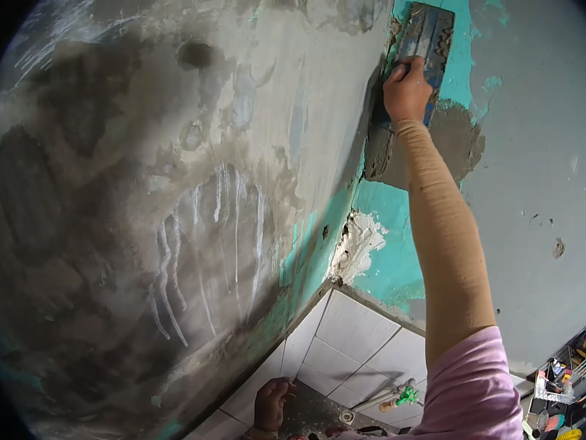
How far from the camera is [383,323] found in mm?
612

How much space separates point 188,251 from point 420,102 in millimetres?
370

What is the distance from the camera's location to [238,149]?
0.568 ft

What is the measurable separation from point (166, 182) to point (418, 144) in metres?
0.308

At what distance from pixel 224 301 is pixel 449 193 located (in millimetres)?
307

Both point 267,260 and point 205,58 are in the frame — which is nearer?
point 205,58

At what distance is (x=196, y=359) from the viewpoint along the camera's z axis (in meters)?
0.234

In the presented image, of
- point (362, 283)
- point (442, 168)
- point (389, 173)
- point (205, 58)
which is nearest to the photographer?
point (205, 58)

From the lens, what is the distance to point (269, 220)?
26.0 centimetres

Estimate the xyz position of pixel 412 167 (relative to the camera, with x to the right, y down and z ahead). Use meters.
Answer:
(0.165, -0.073, 0.275)

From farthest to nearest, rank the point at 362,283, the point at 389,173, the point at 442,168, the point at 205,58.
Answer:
the point at 362,283
the point at 389,173
the point at 442,168
the point at 205,58

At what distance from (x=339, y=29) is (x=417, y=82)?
6.16 inches

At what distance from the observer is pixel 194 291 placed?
195 mm

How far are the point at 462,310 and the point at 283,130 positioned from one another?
10.15 inches

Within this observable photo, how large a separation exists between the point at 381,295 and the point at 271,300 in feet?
1.247

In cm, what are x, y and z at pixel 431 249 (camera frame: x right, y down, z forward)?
(16.5, 3.5, 23.2)

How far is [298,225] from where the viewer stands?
1.098 ft

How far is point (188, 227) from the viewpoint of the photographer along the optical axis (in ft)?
0.535

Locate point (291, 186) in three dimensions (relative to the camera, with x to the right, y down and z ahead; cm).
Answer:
(-0.2, -4.0, 26.7)

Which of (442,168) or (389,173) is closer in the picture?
(442,168)

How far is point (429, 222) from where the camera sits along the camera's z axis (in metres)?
0.238

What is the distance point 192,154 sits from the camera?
0.454ft
